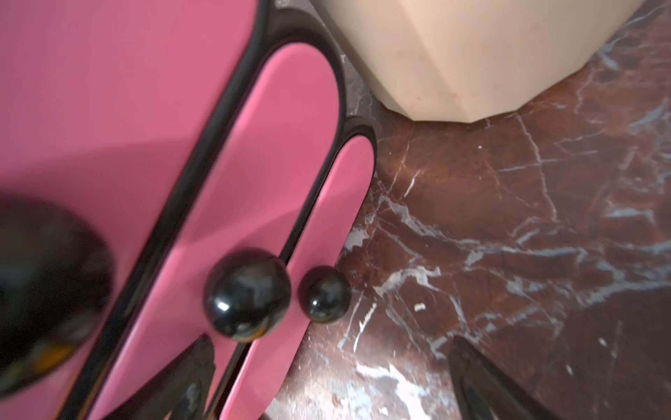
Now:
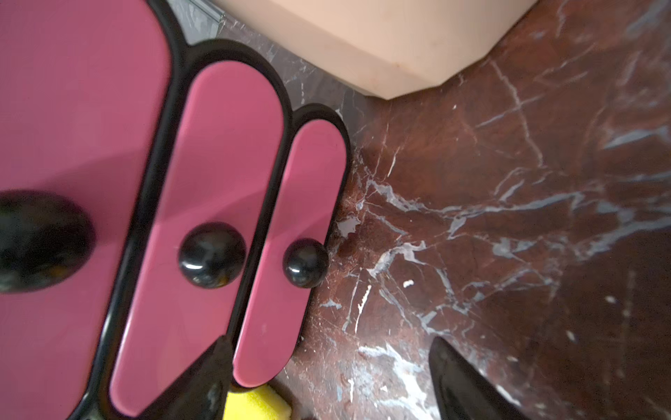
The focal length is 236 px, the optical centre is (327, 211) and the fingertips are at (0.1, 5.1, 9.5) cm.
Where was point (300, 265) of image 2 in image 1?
[321, 297]
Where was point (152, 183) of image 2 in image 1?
[187, 190]
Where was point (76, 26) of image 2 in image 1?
out of view
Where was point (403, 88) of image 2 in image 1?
[438, 115]
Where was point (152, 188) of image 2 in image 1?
[185, 197]
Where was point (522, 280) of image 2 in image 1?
[532, 317]
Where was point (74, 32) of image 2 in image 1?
out of view
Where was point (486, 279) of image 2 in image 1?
[499, 312]
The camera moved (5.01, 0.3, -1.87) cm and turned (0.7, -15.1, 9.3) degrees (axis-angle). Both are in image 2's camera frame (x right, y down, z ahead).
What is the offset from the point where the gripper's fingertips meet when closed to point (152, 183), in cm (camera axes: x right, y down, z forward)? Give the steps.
In image 1: (187, 190)
Lens distortion: small
With the camera's turn undone = (187, 190) rotated by (-0.7, 15.1, -9.3) degrees = (260, 211)
Parallax in x = 260 - 152 = 108 px
Pixels from centre = 260 - 327 = -67 px
Depth = (focal length · move right - pixels from centre · move ahead) / parallax = (236 · 5.01 - (-67) · (-1.87)) / 108 = (1182.36 - 125.29) / 108 = 1057.07 / 108 = 9.8 cm
Right of the camera = (x - centre x) · depth / focal length = (152 - 327) · 9.8 / 236 = -7.3 cm
Down from the camera = (y - centre y) · depth / focal length = (183 - 211) · 9.8 / 236 = -1.2 cm
From the fingertips = (right, down, depth) - fingertips = (-7.3, -1.2, 9.8) - (0.1, 5.1, 9.5) = (-7.4, -6.3, 0.3) cm
Between the fingers? no
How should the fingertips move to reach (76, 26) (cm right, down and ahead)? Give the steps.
In image 1: out of view, so can't triangulate
Depth by eye ≈ 8.0 cm
Right of the camera ≈ -8.6 cm
Down from the camera ≈ -5.8 cm
From the fingertips = (right, down, depth) - fingertips = (-8.6, -5.8, 8.0) - (0.1, 5.1, 9.5) = (-8.7, -10.9, -1.5) cm
Between the fingers? no
